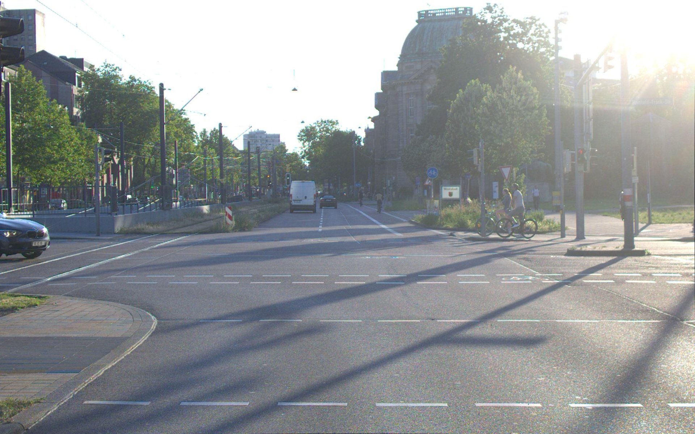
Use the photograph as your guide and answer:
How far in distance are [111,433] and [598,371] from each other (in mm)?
4743

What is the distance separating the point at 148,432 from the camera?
802cm

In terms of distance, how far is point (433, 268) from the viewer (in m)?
25.0

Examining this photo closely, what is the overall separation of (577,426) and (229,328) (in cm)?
643

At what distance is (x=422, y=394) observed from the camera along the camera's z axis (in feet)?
31.3

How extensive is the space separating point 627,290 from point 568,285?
1199mm

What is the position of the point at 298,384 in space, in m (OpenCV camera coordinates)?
(-0.38, 1.38, 10.04)

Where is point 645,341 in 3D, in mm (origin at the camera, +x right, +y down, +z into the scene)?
(3179, 1351, 13123)

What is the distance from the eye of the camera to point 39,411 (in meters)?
8.60

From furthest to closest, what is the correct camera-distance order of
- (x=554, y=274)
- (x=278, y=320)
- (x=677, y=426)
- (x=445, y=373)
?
(x=554, y=274) → (x=278, y=320) → (x=445, y=373) → (x=677, y=426)

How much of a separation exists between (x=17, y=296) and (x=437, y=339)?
8.24 metres

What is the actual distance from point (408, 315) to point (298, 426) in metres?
7.46

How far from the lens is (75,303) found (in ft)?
56.9

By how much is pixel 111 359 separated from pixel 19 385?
1632 millimetres

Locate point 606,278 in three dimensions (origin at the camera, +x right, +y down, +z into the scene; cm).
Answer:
(463, 116, 2203)

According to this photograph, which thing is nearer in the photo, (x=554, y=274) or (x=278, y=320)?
(x=278, y=320)

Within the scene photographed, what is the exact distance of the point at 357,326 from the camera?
14.4 meters

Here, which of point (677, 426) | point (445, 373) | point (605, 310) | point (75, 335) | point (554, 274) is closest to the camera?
point (677, 426)

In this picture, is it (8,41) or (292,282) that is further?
(292,282)

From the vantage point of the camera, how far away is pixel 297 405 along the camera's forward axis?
906cm

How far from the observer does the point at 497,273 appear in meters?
23.5

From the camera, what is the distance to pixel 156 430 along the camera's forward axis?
8.02 m

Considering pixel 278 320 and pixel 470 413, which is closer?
pixel 470 413
